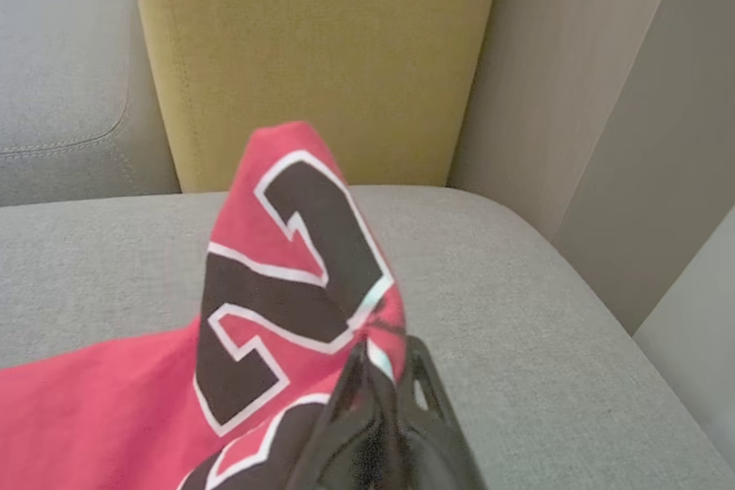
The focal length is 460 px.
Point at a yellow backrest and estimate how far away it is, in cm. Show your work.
Pixel: (308, 53)
Endpoints: (150, 66), (477, 66)
Size in the image = 477 - 150 = 327 px
True size ≈ 30.6 cm
Distance from the camera = focal length × true size / size in the image = 460 × 30.6 / 327 = 43.0 cm
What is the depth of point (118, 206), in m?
0.331
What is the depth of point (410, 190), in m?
0.421
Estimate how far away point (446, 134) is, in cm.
50.6
